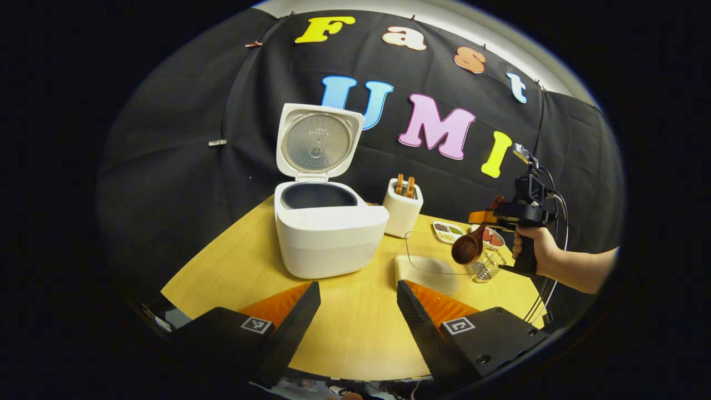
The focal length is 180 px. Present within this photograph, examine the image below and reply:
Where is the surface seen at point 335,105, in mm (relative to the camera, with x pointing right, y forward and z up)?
(-95, 677, 496)

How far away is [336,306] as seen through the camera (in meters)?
0.312

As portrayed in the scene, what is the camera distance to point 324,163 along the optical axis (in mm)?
528

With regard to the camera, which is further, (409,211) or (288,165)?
(409,211)

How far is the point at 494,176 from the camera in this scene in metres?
0.753

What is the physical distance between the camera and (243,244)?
40.7 cm

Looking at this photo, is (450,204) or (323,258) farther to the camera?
(450,204)

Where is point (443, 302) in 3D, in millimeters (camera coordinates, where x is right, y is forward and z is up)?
(63, 100, -82)

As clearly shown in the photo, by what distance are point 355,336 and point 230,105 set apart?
109.8 centimetres

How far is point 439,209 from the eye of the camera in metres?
0.862

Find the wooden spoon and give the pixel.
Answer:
(470,244)

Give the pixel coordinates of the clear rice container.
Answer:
(434, 260)

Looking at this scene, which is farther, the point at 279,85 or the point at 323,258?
the point at 279,85

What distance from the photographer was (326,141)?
0.477m

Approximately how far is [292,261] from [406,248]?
37.4 cm

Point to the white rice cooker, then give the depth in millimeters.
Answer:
(328, 227), 293 millimeters

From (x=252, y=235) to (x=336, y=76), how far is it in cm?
80.3

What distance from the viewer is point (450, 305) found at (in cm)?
9.3

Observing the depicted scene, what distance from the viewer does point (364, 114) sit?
69.5cm

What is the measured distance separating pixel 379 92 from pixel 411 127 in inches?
9.24
